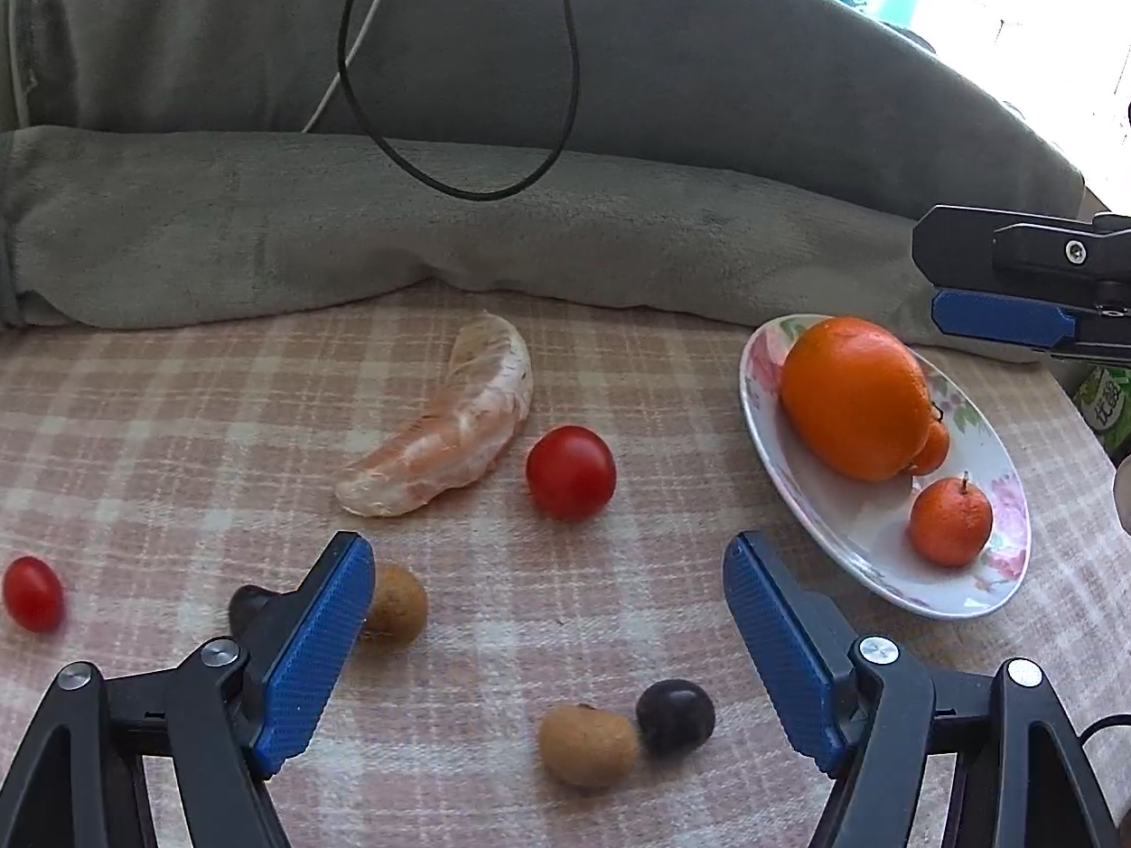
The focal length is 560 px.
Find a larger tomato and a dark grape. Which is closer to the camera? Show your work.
Larger tomato: pixel (570, 471), depth ~ 18.7 cm
Dark grape: pixel (676, 714), depth ~ 13.6 cm
Comparison: 13.6 < 18.7
Closer to the camera: dark grape
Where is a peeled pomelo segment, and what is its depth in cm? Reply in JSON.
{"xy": [453, 424], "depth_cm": 19.1}
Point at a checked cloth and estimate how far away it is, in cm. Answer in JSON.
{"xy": [154, 424], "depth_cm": 18.5}
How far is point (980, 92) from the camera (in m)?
0.265
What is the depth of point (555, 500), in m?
0.188
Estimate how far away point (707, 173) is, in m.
0.284
